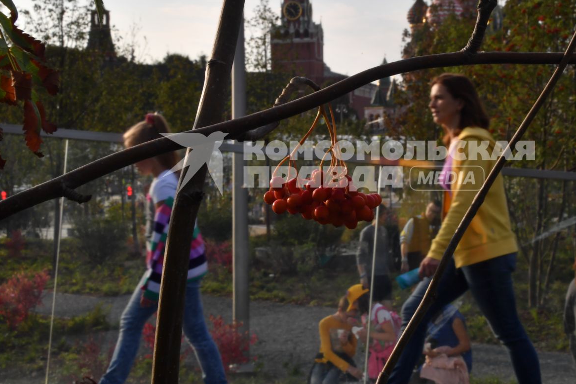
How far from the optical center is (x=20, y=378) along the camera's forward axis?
4976mm

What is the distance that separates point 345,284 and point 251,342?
643 millimetres

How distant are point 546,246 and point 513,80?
6.79 m

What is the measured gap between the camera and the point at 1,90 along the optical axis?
1.01 meters

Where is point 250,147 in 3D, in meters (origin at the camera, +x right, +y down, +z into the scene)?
(-0.21, -0.25, 5.01)

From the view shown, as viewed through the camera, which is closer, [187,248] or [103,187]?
[187,248]

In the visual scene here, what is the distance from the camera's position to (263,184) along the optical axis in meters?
5.41

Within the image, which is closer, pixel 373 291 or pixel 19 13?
pixel 19 13

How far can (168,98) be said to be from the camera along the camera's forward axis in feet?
61.4

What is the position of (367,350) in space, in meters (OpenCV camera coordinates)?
(0.45, 0.88, 4.98)

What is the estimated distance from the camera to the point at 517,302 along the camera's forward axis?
475 centimetres

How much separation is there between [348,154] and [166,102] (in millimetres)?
14022

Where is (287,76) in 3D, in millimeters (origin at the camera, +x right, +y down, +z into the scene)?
(-8, -2339, 18038)

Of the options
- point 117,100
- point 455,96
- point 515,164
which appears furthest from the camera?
point 117,100

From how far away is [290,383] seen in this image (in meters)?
5.03

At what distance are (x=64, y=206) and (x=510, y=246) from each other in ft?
8.02

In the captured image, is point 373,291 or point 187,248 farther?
point 373,291

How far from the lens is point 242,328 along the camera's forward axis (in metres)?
5.12

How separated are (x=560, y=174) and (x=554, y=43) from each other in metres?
7.05

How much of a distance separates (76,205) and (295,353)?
1459mm

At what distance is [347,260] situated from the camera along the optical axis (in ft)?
16.5

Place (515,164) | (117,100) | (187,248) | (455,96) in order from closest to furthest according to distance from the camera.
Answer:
1. (187,248)
2. (455,96)
3. (515,164)
4. (117,100)

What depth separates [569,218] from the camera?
16.0 feet
